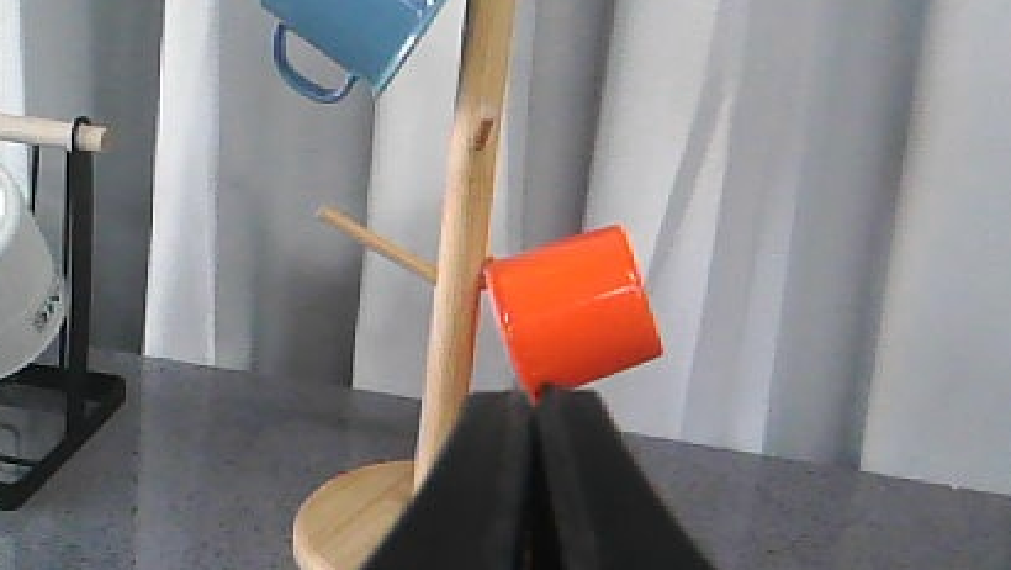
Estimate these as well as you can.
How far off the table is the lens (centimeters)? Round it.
33 cm
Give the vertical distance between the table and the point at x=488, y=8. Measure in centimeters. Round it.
27 cm
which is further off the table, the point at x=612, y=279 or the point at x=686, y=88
the point at x=686, y=88
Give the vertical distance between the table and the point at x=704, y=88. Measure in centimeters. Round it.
22 cm
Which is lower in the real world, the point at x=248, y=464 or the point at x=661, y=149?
the point at x=248, y=464
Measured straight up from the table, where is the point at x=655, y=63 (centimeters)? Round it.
23 cm
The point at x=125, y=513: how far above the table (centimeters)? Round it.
0 cm
